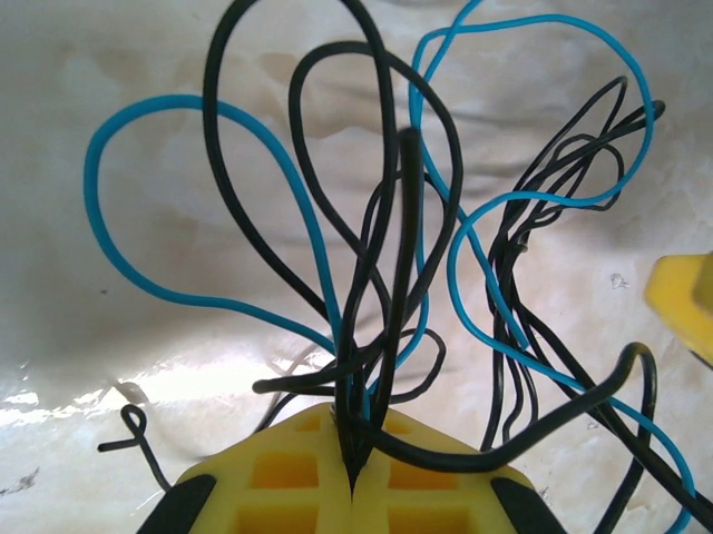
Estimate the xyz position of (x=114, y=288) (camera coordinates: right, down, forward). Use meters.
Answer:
(-0.056, 0.004, 0.104)

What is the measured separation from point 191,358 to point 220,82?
7.1cm

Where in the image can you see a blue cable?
[142, 107]

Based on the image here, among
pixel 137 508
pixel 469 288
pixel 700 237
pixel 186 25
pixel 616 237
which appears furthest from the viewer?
pixel 700 237

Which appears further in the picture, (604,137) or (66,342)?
(604,137)

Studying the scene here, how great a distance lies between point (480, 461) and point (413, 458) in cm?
1.0

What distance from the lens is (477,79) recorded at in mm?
138

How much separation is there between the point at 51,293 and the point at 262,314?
1.95 inches

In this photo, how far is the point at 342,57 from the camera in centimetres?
11.6

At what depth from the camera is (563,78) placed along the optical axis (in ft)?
0.505

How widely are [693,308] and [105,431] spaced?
0.538 feet

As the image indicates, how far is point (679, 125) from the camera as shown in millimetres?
193

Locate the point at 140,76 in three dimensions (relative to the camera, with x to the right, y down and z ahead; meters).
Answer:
(-0.046, -0.043, 0.096)

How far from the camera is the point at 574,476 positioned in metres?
0.225

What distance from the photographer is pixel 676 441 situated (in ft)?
0.893

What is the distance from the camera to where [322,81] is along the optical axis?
11.5cm

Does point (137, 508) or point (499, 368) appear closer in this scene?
point (137, 508)

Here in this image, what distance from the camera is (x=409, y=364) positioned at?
153mm
